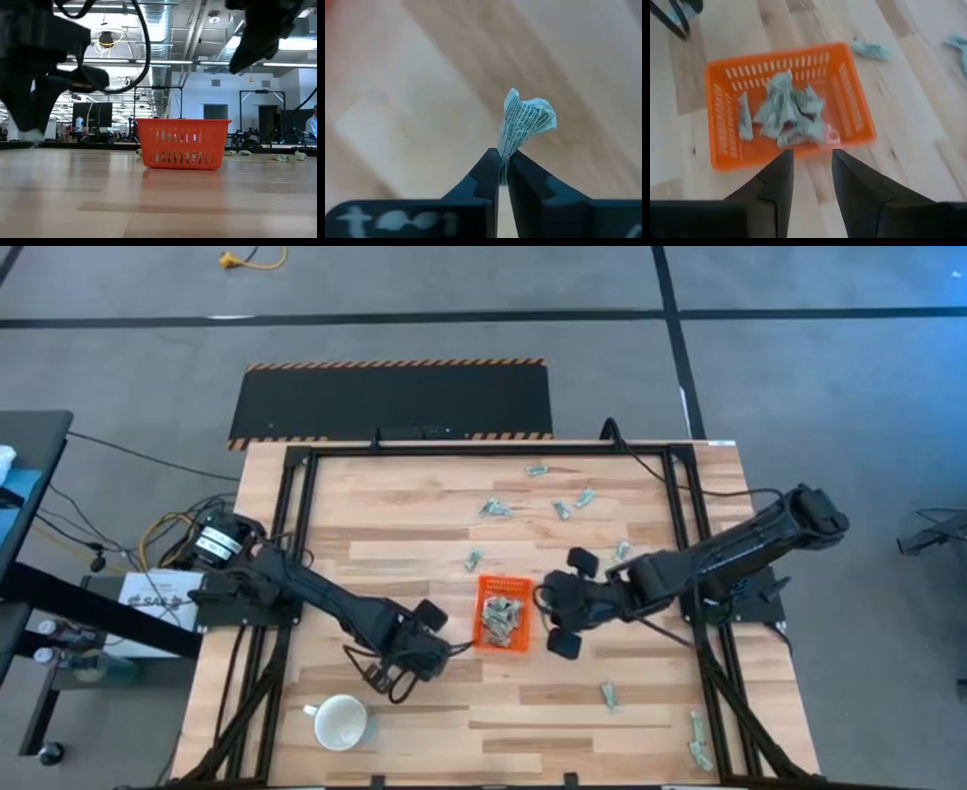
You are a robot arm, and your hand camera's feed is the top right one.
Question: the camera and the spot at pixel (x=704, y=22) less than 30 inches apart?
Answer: Yes

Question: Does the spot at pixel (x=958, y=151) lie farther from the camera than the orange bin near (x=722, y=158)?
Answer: Yes

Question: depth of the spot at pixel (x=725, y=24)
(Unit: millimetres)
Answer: Maybe 299 millimetres.

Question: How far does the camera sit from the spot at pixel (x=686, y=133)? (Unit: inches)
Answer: Close to 9.6 inches.

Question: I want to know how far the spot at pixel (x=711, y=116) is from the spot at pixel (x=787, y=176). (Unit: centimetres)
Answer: The distance is about 14.8 centimetres.

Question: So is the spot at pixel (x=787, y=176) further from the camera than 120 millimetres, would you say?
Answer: No

